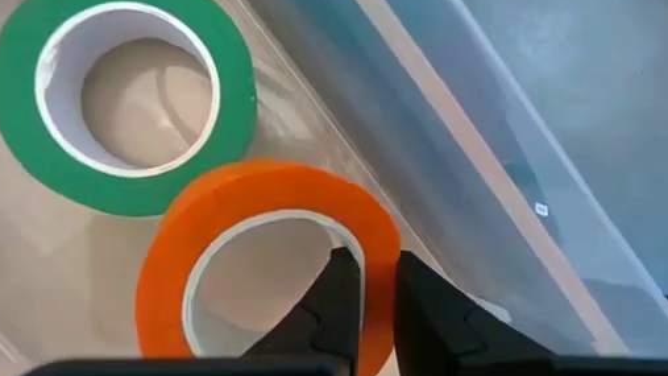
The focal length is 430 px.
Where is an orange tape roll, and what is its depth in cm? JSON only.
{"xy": [250, 193], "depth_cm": 8.6}
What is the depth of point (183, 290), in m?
0.087
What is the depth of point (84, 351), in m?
0.128
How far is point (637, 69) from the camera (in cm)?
16.3
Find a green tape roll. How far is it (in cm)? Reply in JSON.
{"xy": [110, 3], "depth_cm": 10.0}
